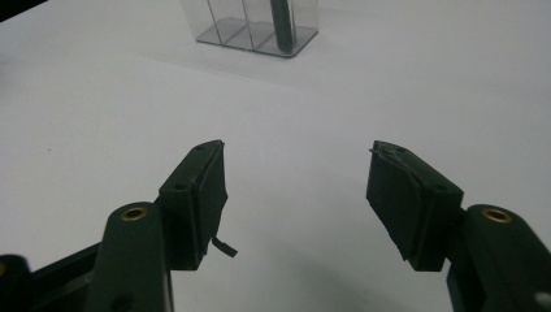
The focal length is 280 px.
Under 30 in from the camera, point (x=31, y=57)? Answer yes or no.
yes
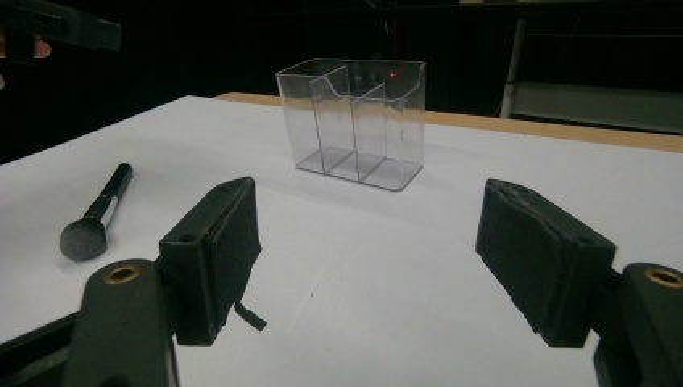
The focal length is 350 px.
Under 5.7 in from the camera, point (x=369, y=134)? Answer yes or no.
no
